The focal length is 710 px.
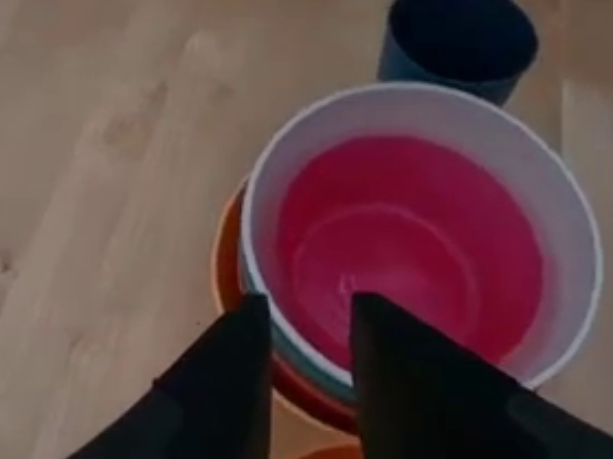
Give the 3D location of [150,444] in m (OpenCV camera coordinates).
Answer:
(-0.014, 0.019, 0.061)

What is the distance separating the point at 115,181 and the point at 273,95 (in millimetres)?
156

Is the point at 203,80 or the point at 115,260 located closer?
the point at 115,260

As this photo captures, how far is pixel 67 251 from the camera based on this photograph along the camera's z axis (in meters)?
0.458

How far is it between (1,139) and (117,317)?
181mm

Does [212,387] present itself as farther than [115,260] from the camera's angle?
No

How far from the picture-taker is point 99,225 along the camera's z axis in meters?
0.476

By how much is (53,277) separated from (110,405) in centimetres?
9.7

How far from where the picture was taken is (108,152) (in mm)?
520

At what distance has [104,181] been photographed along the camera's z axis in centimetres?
50.2

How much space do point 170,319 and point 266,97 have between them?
0.223m

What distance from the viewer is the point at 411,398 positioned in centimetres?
7.8

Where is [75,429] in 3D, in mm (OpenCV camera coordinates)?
(-128, 110, 386)

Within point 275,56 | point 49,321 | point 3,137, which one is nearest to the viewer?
point 49,321

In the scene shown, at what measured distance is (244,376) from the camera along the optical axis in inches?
3.02

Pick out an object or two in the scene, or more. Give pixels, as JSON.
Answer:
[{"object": "pink bowl", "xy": [407, 249]}]

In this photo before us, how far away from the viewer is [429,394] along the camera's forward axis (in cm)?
7.5

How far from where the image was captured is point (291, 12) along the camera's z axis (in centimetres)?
65.7
